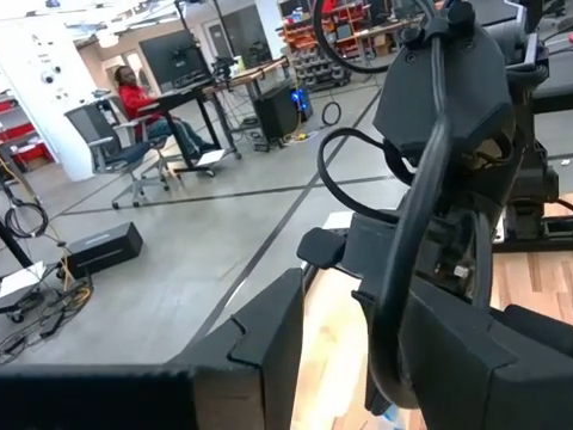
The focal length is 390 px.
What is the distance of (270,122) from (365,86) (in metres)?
1.86

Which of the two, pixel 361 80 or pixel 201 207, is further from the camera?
pixel 361 80

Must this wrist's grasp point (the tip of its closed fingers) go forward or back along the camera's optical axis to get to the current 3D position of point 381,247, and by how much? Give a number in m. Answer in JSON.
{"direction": "forward", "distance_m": 0.088}

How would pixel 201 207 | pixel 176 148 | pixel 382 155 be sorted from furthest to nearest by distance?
pixel 176 148
pixel 201 207
pixel 382 155

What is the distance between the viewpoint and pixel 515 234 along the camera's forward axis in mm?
601

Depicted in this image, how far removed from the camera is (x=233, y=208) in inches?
136.38

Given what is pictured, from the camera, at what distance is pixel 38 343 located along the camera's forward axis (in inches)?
101.31

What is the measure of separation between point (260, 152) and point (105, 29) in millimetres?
3065

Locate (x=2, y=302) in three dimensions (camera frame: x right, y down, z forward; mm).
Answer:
(-2066, 643, 2944)

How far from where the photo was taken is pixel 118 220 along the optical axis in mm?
4145

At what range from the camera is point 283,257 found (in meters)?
2.50

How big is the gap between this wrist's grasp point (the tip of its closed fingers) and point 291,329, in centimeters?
3.0

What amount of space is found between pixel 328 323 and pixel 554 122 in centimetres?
316.8

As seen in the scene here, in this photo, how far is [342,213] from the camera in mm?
916

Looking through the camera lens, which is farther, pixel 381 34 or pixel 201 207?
pixel 381 34

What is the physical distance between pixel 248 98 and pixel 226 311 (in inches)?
123.37

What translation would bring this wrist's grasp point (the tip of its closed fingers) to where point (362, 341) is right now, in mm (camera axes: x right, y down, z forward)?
(92, 163, 444)

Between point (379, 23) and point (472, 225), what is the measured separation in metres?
6.28

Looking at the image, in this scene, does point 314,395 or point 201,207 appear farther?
point 201,207

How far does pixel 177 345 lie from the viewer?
6.875 ft

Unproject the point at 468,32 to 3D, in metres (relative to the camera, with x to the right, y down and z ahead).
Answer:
(0.087, -0.087, 0.179)

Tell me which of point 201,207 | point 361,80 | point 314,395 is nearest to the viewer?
point 314,395

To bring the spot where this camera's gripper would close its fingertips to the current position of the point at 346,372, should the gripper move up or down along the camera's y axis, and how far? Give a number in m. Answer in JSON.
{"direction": "down", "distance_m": 0.193}

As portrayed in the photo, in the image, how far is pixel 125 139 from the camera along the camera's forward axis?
14.238 feet

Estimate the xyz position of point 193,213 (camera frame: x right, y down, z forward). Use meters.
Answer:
(-0.850, -0.015, 3.652)

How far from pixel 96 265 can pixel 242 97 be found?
2.96 metres

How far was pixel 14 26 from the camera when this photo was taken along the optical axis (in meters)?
4.87
